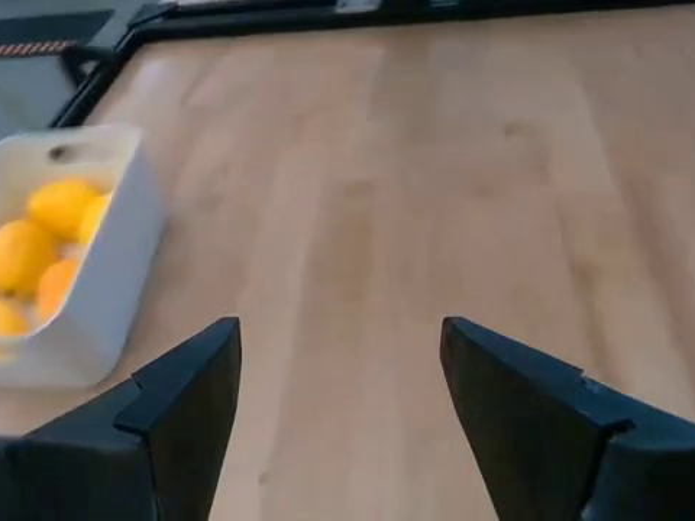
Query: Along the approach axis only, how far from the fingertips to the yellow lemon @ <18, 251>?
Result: About 24.2 cm
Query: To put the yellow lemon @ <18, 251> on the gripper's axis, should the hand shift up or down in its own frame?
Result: Down
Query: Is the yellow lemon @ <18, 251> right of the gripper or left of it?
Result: Left
